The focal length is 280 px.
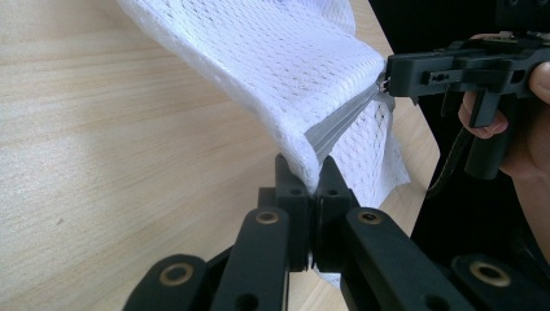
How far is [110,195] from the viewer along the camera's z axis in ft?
0.35

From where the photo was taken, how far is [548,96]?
0.17m

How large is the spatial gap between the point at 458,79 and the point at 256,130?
128 millimetres

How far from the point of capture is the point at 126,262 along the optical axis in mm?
104

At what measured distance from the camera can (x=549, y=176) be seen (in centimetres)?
22.6

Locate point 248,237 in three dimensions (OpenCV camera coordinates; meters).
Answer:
(-0.006, 0.019, 0.064)

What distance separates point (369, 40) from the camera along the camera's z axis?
0.42 m

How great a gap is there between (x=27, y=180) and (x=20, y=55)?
0.154 feet

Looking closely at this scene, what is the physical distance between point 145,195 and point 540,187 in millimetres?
305

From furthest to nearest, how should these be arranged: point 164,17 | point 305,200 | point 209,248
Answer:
point 209,248
point 164,17
point 305,200

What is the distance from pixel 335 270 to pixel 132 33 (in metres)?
0.14

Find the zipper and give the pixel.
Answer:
[343,122]

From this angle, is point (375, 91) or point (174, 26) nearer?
point (174, 26)

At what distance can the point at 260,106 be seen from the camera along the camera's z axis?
96 mm

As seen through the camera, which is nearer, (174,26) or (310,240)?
(310,240)

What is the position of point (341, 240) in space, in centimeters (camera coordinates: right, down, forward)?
(1.9, 2.4, 7.8)

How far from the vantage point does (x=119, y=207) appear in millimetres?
108

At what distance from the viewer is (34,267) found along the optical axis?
0.09 metres
